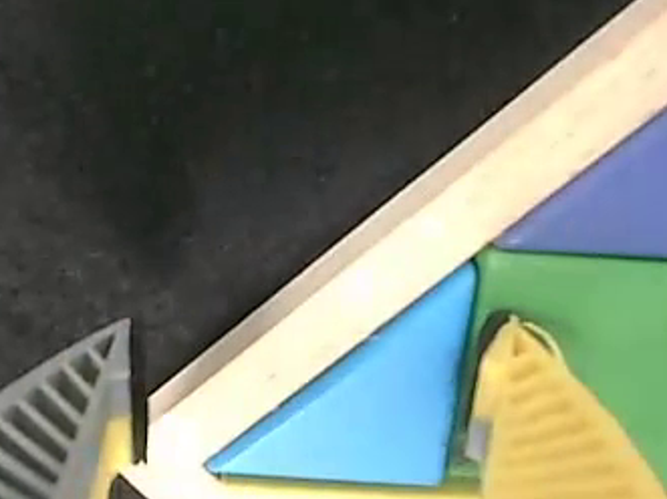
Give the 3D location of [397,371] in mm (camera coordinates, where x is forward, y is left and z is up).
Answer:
(129, -9, -17)

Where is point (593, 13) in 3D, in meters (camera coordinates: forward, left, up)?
(0.116, -0.031, 0.029)

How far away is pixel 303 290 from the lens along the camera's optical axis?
0.125 m

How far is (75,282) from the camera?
12.2 cm

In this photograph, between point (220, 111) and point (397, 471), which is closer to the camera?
point (220, 111)

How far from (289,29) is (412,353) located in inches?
1.85

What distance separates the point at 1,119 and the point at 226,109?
29 millimetres

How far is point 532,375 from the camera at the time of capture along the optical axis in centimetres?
11.7

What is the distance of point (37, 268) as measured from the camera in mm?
120

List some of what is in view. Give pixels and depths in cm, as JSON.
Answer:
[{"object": "light blue triangle", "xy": [363, 413], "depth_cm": 13.1}, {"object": "green square", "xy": [635, 330], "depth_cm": 12.9}]

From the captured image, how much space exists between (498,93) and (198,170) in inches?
1.53

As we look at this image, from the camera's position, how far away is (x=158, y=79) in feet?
0.366

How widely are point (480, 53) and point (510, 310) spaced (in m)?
0.034

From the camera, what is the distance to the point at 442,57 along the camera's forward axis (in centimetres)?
11.5

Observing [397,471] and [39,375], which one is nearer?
[39,375]

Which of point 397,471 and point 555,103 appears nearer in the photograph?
point 555,103

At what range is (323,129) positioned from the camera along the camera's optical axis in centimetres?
11.7

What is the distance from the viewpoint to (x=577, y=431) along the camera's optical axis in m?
0.108
